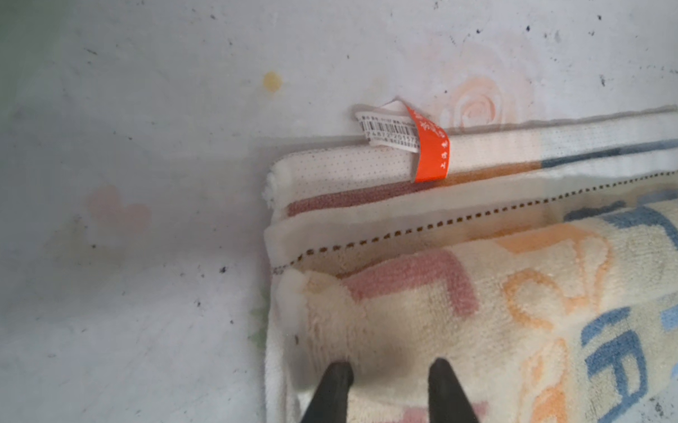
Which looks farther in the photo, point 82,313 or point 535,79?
point 535,79

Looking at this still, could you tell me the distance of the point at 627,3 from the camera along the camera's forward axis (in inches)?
6.92

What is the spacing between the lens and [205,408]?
14.2 cm

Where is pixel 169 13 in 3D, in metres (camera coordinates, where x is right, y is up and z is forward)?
(-0.050, 0.056, 0.117)

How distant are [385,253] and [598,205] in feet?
0.401

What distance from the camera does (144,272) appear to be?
0.421ft

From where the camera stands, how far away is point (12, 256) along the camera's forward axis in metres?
0.118

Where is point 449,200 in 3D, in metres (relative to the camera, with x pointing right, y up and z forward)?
(0.045, 0.005, 0.149)

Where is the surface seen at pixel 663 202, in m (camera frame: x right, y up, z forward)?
(0.162, 0.004, 0.169)

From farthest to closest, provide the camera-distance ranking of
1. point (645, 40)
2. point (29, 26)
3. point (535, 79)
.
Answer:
1. point (645, 40)
2. point (535, 79)
3. point (29, 26)

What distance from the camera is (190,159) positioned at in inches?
4.98

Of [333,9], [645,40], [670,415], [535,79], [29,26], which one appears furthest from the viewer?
[670,415]

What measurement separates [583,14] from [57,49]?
212mm

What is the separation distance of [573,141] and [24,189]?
211mm

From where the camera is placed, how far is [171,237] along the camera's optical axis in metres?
0.129

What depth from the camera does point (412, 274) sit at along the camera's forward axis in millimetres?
118

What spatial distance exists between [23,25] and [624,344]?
252 mm

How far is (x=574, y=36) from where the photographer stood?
0.167 meters

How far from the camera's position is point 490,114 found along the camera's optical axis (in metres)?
0.158

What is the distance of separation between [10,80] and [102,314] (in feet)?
0.215

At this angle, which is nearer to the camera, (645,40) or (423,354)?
(423,354)

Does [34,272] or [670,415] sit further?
[670,415]

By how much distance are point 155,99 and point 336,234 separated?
0.223 ft
